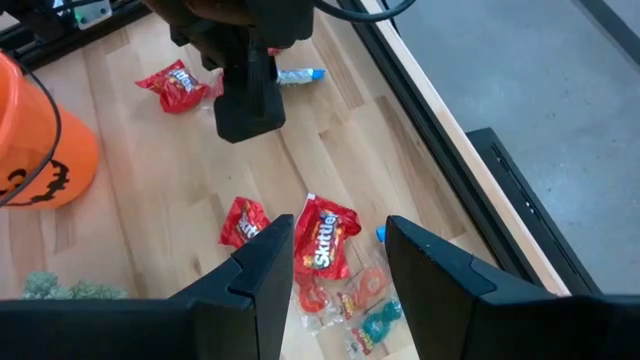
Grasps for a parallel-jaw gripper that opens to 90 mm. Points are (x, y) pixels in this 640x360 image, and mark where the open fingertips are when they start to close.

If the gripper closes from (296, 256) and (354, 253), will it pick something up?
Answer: Yes

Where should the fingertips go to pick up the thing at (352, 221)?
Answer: [[290, 253], [375, 243]]

